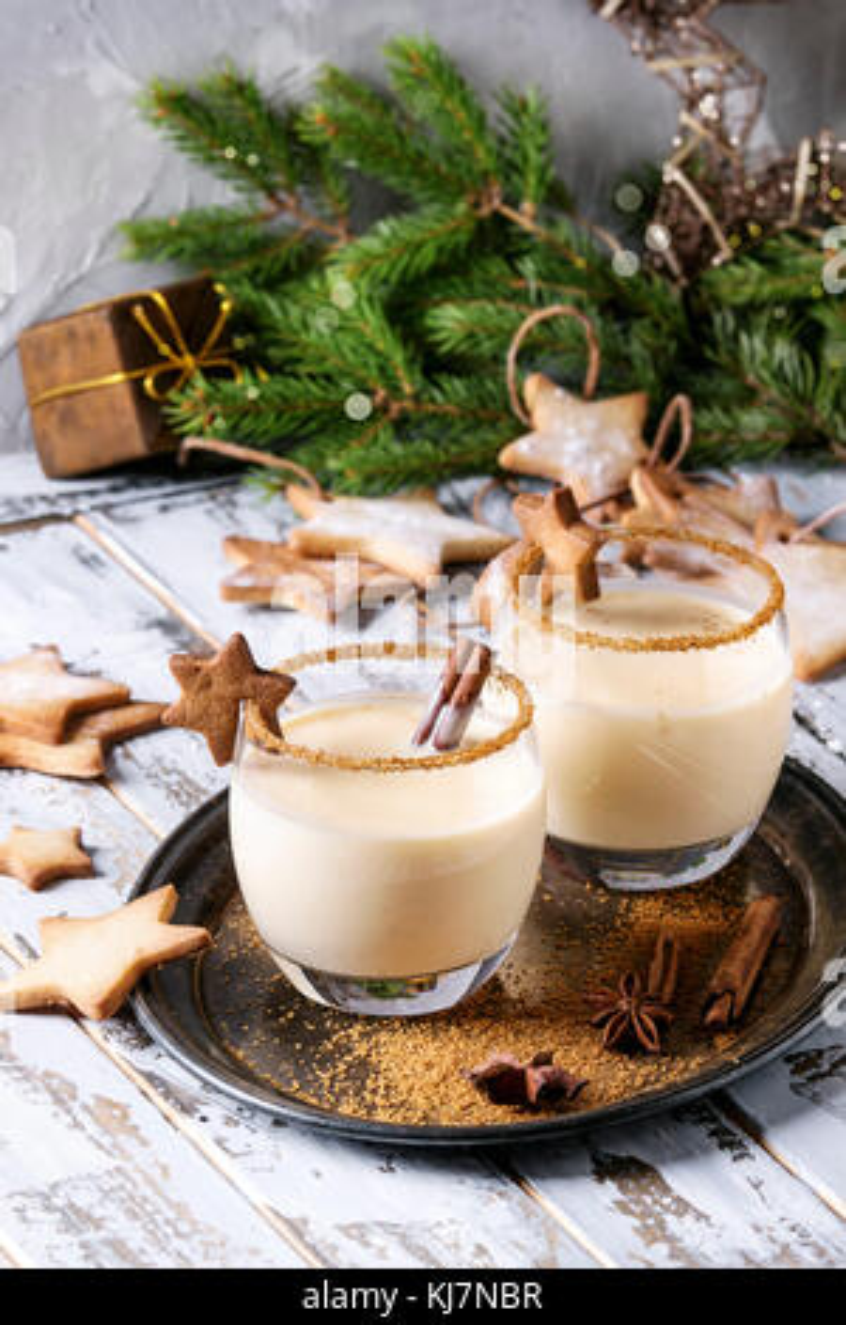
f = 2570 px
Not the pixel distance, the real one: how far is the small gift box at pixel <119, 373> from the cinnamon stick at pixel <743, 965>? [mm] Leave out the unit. 411
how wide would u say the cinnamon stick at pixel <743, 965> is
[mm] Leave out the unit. 10
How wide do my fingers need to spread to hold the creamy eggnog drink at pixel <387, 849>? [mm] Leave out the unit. 84
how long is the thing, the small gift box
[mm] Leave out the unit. 91
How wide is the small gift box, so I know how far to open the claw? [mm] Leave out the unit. 63
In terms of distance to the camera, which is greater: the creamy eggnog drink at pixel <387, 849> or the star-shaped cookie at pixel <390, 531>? star-shaped cookie
